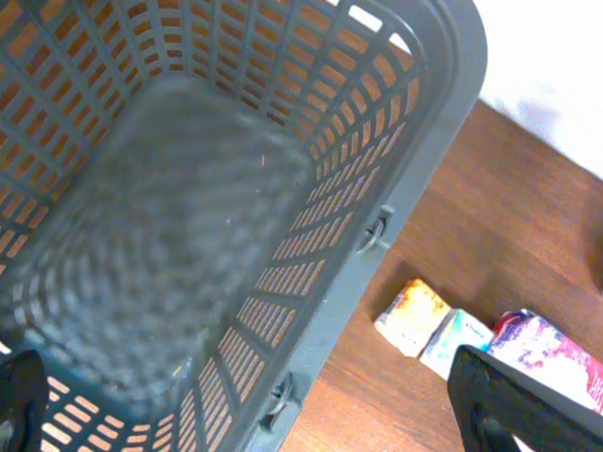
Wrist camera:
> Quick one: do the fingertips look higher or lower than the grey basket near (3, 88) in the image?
lower
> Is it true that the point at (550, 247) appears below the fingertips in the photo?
no
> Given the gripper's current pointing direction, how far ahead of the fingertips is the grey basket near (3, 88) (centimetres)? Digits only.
24.5
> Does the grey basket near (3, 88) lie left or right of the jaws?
left
